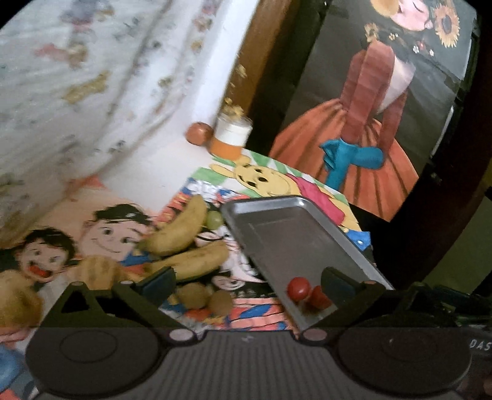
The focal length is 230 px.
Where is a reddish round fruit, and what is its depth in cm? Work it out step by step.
Location: (299, 288)
Edges: (287, 294), (309, 283)
Span in the image = sqrt((309 - 287)^2 + (294 - 283)^2) = 25 px
Physical span: about 2.7 cm
Distance = focal length * physical span / span in the image = 230 * 2.7 / 25 = 24.8 cm
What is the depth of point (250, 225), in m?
0.350
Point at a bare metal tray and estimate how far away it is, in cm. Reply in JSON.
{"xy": [287, 236], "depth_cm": 35.1}
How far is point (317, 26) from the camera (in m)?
0.541
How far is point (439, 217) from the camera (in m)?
0.646
